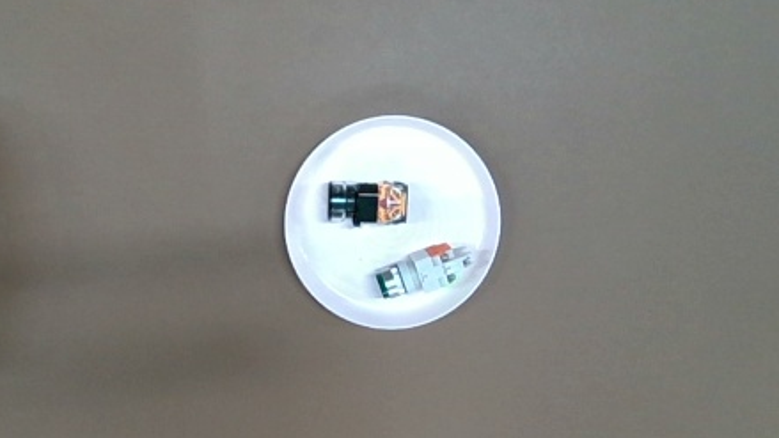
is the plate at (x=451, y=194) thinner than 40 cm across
Yes

